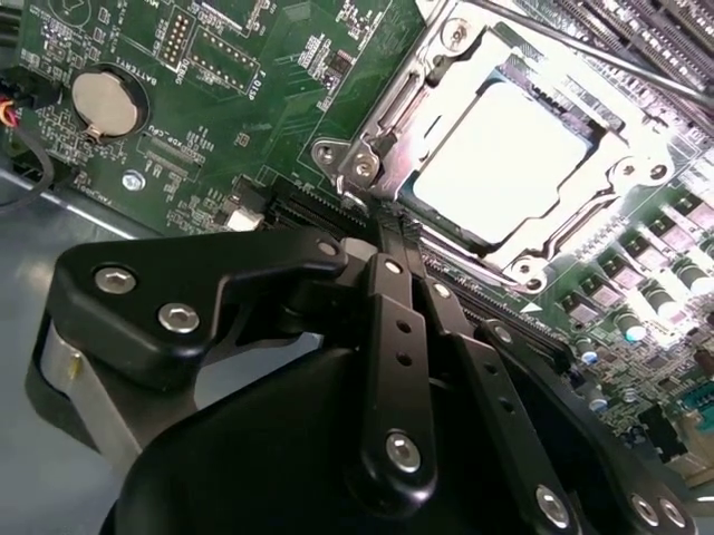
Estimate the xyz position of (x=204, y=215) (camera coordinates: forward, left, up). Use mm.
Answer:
(163, 55, 18)

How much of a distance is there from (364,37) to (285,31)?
0.023 metres

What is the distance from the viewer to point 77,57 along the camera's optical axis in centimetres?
13.4

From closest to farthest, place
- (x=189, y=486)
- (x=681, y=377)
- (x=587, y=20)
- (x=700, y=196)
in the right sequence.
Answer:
(x=189, y=486) → (x=587, y=20) → (x=700, y=196) → (x=681, y=377)

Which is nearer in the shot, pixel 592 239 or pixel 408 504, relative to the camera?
pixel 408 504

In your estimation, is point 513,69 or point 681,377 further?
point 681,377

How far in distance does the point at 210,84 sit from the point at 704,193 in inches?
6.52

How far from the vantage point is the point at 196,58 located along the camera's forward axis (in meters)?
0.133

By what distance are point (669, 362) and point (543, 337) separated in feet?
0.203

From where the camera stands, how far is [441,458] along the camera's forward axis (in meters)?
0.073

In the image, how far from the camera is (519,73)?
0.411ft

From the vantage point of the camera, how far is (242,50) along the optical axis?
0.429 feet

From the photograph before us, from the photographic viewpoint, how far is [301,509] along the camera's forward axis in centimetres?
5.8

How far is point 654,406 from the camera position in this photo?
207mm

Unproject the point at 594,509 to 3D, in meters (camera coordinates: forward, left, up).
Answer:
(0.078, -0.043, -0.044)

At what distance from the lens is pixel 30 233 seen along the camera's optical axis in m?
0.157

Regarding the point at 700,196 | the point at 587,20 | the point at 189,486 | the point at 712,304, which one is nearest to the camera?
the point at 189,486

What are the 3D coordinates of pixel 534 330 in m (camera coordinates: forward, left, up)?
(0.182, -0.074, -0.027)

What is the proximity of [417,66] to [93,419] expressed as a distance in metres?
0.115

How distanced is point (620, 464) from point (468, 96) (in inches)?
3.90

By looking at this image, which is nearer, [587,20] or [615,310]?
[587,20]

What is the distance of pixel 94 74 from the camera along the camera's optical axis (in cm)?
13.0

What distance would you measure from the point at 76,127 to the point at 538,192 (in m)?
0.155
